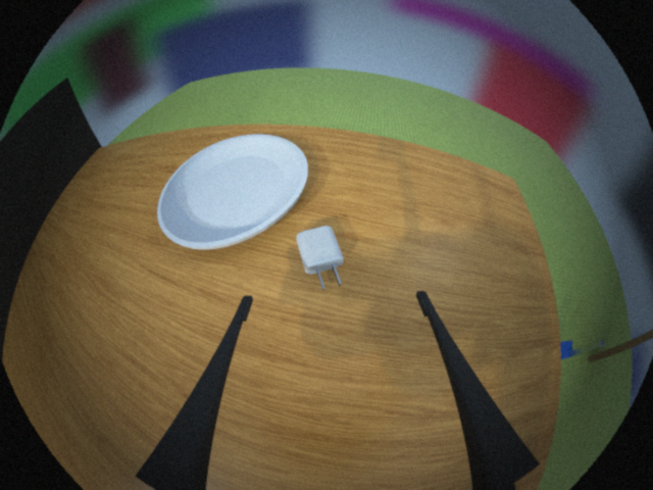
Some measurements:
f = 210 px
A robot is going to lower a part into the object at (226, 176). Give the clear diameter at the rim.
About 0.17 m
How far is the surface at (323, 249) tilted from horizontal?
About 0 degrees
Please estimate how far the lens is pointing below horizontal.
About 59 degrees
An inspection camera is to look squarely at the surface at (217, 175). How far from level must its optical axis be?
About 90 degrees
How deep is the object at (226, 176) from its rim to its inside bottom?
About 0.02 m
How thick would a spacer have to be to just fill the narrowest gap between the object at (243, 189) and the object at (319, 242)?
About 0.02 m
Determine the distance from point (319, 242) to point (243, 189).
About 0.12 m
